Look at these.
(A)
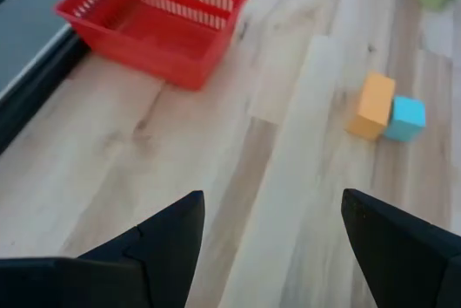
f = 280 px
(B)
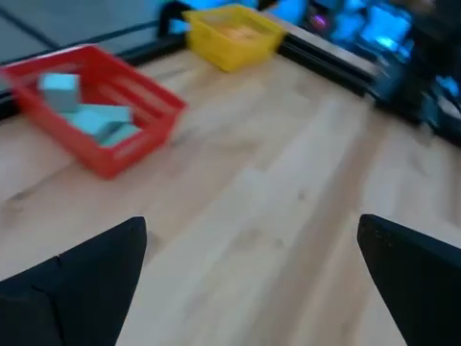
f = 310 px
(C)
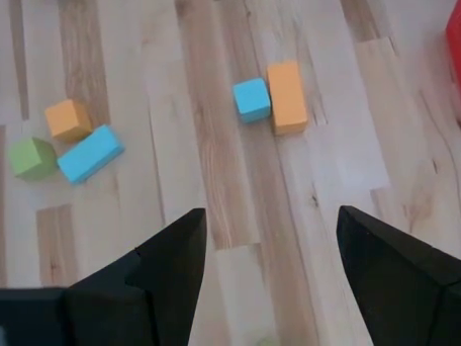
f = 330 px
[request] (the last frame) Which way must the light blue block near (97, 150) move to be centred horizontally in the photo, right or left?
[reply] right
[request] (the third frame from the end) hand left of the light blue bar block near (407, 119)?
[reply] yes
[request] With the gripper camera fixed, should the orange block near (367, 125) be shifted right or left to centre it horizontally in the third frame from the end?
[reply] left
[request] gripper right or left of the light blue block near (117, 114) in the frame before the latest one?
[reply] right
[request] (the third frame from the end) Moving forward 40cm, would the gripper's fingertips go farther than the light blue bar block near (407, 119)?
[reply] yes
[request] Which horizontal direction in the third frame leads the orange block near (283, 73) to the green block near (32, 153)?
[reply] left
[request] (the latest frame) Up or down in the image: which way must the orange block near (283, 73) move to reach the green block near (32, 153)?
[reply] down
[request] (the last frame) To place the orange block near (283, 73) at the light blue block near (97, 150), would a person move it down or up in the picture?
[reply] down
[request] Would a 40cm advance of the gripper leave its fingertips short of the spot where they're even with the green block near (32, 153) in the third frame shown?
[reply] no
